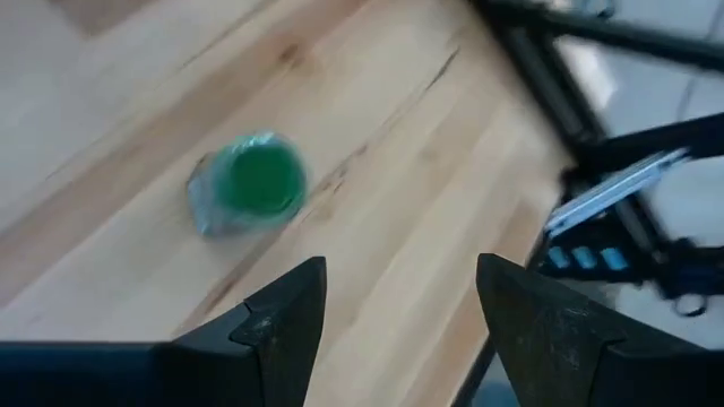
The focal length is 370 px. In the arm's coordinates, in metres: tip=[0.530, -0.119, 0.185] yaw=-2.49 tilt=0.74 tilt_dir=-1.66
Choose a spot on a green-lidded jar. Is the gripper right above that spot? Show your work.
Green-lidded jar: at (247, 182)
Going straight down, the gripper lands at: (245, 271)
Error right in the image ≈ -0.028 m
Error up in the image ≈ 0.039 m
Image right, in the arm's axes = (cos(yaw), sin(yaw)) = (cos(-2.49), sin(-2.49)) = (-0.795, -0.606)
Image up, in the arm's axes = (-sin(yaw), cos(yaw)) = (0.606, -0.795)
Move = error right · image right + error up · image up = -0.028 · (-0.795, -0.606) + 0.039 · (0.606, -0.795) = (0.046, -0.014) m
Goal = tip + move = (0.530, -0.119) + (0.046, -0.014) = (0.576, -0.133) m
Distance to move = √(0.046² + (-0.014)²) = 0.048 m
Lined up (within 0.02 m)? 0.048 ≥ 0.02, so no
